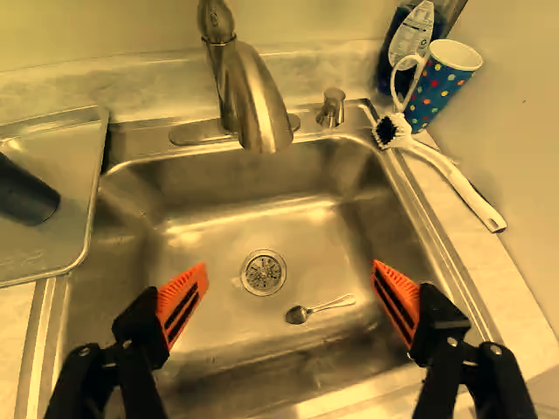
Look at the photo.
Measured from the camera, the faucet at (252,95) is 178 millimetres away.
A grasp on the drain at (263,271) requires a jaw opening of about 110 millimetres.
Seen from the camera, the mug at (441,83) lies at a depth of 340 millimetres.
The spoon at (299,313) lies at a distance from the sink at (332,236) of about 208 millimetres.
